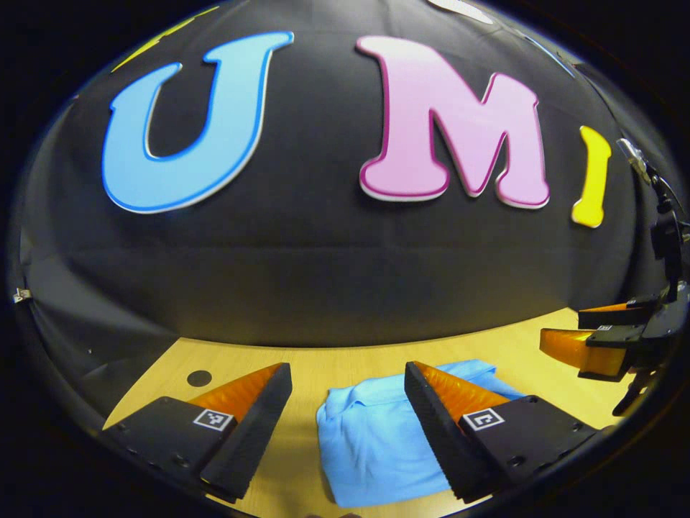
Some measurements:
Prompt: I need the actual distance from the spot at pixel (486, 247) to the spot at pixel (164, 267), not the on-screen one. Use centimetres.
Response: 52.7 cm

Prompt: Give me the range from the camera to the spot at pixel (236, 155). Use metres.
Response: 0.229 m

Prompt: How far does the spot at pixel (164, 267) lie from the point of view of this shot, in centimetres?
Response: 29.6 cm

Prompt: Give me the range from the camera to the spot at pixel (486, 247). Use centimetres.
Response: 31.8 cm

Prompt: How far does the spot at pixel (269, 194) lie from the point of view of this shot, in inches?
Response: 10.4 in

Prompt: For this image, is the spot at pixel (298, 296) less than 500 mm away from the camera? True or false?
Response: true

